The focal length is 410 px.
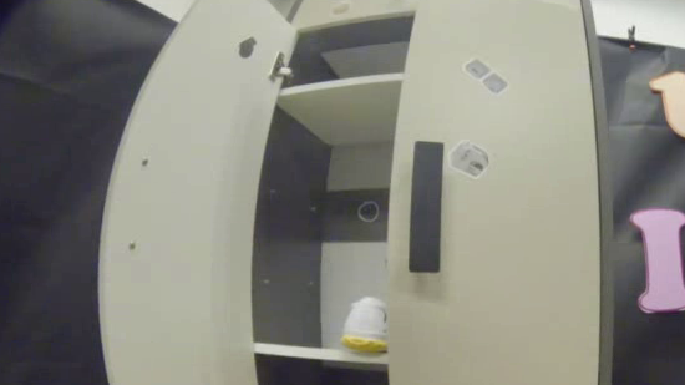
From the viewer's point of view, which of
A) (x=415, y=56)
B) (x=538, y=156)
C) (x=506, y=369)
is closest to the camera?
(x=506, y=369)

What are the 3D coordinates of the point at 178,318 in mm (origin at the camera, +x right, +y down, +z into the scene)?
(-231, 161, 481)

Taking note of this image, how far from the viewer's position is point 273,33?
0.67 m

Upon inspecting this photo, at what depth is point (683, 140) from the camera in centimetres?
82.1

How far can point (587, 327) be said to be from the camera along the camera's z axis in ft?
1.16

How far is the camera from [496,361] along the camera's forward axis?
0.37 m

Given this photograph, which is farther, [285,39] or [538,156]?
[285,39]

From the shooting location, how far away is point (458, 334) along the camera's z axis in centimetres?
39.0

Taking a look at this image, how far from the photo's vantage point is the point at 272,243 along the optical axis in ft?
2.32

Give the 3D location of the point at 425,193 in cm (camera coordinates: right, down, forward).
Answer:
(8.8, 0.2, 42.4)

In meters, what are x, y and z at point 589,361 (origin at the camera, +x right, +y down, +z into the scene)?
(0.265, 0.211, 0.341)

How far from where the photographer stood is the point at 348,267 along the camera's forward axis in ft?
2.72

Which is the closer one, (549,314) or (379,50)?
(549,314)

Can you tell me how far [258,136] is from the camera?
0.68 meters

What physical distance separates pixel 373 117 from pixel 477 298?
0.49 metres

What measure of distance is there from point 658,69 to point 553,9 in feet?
2.60

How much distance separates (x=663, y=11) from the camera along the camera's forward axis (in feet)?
3.41

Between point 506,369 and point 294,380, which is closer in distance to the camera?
point 506,369

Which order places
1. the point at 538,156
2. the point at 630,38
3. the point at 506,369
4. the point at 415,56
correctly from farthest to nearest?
1. the point at 630,38
2. the point at 415,56
3. the point at 538,156
4. the point at 506,369

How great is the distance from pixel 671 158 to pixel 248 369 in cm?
114.7

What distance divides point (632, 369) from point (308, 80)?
1.05 m

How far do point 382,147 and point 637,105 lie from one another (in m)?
0.75

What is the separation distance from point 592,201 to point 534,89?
0.18 metres
